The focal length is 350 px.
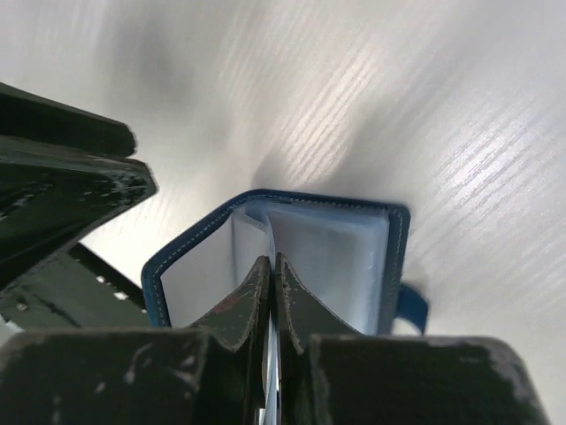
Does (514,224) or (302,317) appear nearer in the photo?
(302,317)

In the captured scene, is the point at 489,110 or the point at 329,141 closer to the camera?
the point at 489,110

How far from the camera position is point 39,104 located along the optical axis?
0.132 m

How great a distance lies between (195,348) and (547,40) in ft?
0.505

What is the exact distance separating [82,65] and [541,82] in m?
0.213

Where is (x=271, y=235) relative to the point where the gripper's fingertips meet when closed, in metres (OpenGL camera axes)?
(-0.002, 0.011, -0.009)

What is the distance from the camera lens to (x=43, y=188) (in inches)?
4.41

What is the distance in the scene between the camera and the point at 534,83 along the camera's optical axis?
127 millimetres

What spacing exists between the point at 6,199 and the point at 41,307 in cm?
21.6

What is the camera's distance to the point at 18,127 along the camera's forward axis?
132 mm

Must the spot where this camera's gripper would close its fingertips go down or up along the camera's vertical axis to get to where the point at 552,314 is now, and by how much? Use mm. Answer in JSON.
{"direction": "down", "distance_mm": 26}

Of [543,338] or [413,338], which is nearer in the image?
[413,338]

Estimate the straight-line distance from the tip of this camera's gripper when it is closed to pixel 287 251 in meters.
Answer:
0.018

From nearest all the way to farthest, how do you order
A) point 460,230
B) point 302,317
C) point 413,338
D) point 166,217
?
point 413,338
point 302,317
point 460,230
point 166,217

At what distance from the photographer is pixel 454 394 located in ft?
0.099

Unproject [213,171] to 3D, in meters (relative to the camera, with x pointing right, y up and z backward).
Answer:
(-0.037, 0.023, -0.184)

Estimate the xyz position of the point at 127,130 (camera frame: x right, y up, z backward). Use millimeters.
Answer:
(-70, 38, -155)

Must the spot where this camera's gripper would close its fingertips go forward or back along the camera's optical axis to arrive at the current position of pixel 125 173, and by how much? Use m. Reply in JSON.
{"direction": "back", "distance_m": 0.023}

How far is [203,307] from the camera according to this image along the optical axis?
0.606 feet

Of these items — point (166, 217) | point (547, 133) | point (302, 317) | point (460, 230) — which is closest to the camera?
point (302, 317)

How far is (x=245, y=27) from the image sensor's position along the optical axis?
0.150 meters

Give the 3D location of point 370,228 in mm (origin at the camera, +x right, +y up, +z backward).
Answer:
(39, -6, -155)

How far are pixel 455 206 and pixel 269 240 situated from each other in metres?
0.085

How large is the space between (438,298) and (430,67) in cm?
10.9

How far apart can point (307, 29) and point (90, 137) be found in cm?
10.3

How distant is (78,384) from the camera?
3.0 centimetres

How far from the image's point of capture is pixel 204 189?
0.626 ft
